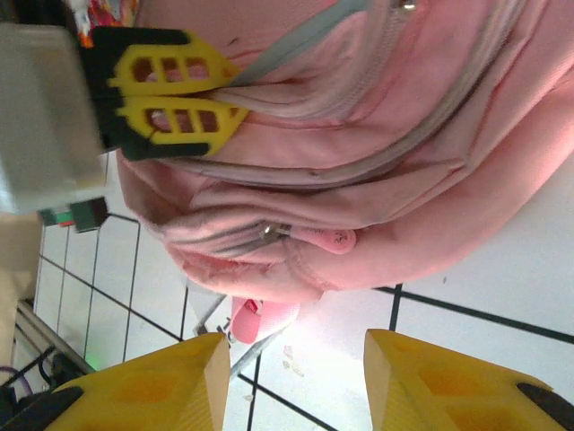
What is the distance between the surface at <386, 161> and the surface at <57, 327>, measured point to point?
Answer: 57.3 centimeters
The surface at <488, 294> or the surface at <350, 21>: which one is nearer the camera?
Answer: the surface at <350, 21>
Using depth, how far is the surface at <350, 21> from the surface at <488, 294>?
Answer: 14.6 centimeters
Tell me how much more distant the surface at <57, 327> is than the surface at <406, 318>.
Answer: 32.4 centimeters
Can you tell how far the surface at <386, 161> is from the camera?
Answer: 14.9 centimeters
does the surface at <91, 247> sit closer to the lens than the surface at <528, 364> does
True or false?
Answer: false
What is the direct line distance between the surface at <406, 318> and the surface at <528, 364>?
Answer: 6.0 centimeters
